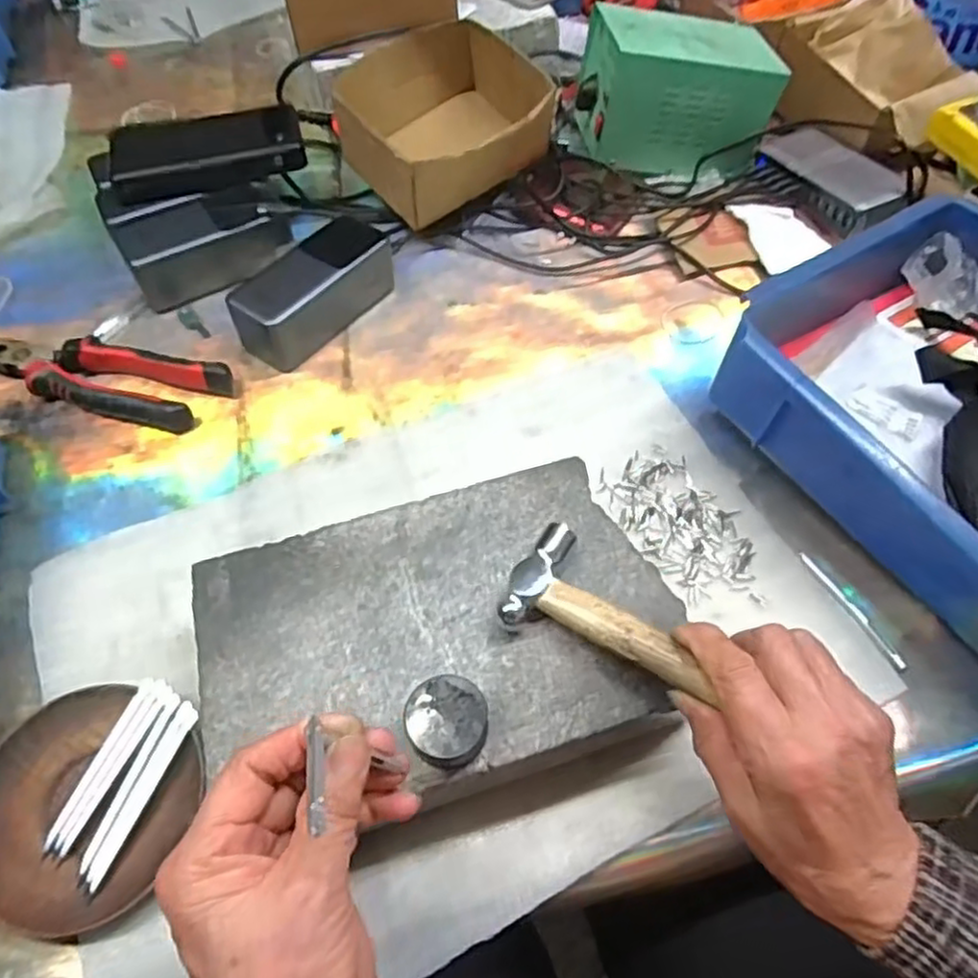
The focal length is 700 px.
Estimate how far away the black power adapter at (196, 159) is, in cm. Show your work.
Endpoints: (109, 169), (303, 139)
True span ≈ 16.6 cm
Span in pixels = √((303 − 109)² + (169 − 139)²) = 196 px
Distance from the camera = focal length × true span / span in pixels = 700 × 16.6 / 196 = 59.3 cm
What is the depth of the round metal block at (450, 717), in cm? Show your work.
Endpoints: (447, 674), (447, 771)
True span ≈ 4.5 cm
Span in pixels = 771 − 674 = 97 px
Distance from the camera = focal length × true span / span in pixels = 700 × 4.5 / 97 = 32.5 cm
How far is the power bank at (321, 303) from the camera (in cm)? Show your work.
Endpoints: (242, 344), (388, 240)
True span ≈ 14.0 cm
Span in pixels = √((388 − 242)² + (344 − 240)²) = 179 px
Distance from the camera = focal length × true span / span in pixels = 700 × 14.0 / 179 = 54.7 cm
